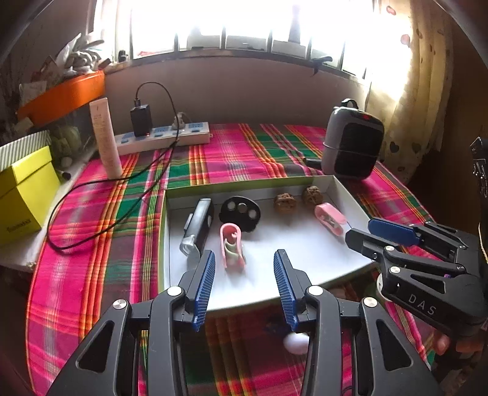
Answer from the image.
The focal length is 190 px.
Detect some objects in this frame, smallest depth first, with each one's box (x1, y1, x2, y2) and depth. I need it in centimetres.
pink clip: [220, 223, 245, 268], 19.9 cm
shallow white box: [158, 176, 373, 311], 20.6 cm
black oval object: [219, 196, 261, 232], 20.8 cm
white tube: [89, 98, 122, 179], 21.3 cm
pink clip: [314, 203, 347, 236], 22.3 cm
black gray portable speaker: [321, 99, 384, 179], 25.8 cm
black power adapter: [130, 98, 153, 137], 32.0 cm
white power strip: [115, 122, 210, 155], 36.1 cm

